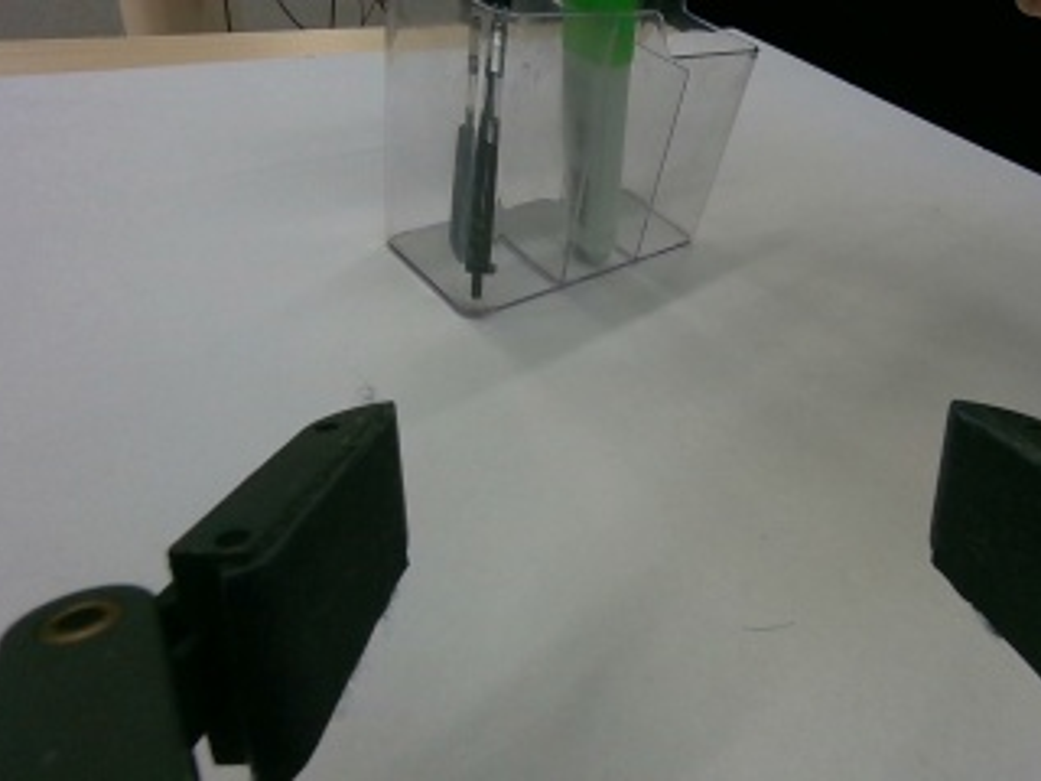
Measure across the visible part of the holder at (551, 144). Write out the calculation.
Actual span ≈ 13.2 cm
Edge pixels: (385, 157), (720, 157)
Apparent span = 720 - 385 = 335 px
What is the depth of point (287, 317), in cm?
22.9
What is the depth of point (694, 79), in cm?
25.0
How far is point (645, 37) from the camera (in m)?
0.22
